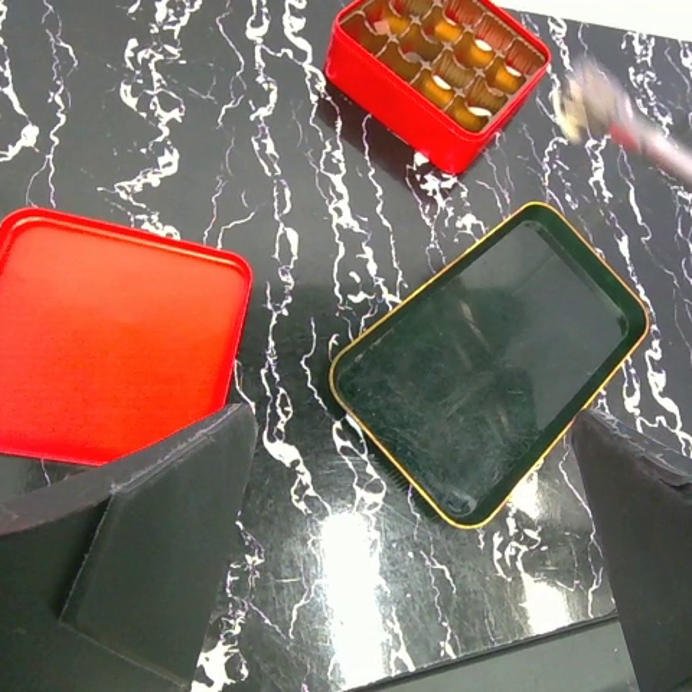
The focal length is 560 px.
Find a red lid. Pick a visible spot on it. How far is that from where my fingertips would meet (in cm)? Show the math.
Where the fingertips would meet: pixel (414, 424), depth: about 14.9 cm
Red lid: pixel (100, 327), depth: about 42.5 cm
Forward = object depth - fingertip depth = 42.5 - 14.9 = 27.6 cm
Right of the fingertips: about -24.3 cm
Down from the fingertips: about -3.7 cm
Straight-line distance = sqrt(forward^2 + right^2 + down^2) = sqrt(27.6^2 + (-24.3)^2 + (-3.7)^2) = 37.0 cm
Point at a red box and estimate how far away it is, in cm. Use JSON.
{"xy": [443, 71], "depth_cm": 59.4}
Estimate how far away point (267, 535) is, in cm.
41.6
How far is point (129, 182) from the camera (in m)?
0.471
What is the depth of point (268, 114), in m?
0.540
